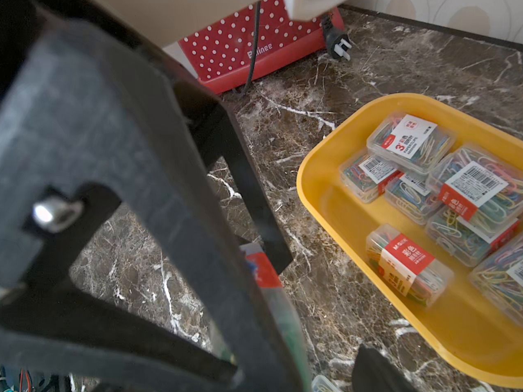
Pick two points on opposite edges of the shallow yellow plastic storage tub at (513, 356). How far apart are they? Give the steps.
Physical size ≈ 17.2 cm
Edges: (425, 338), (521, 141)
Size in the image = √((521 - 425)² + (338 - 141)²) = 219 px
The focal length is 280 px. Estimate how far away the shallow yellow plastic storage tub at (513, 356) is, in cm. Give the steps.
Depth = focal length · physical size / size in the image = 280 · 17.2 / 219 = 22.0 cm
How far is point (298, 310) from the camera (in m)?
0.30
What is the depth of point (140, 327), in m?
0.07
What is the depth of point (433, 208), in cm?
27.0
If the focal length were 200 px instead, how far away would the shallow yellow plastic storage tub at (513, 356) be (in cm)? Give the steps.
Depth = focal length · physical size / size in the image = 200 · 17.2 / 219 = 15.7 cm
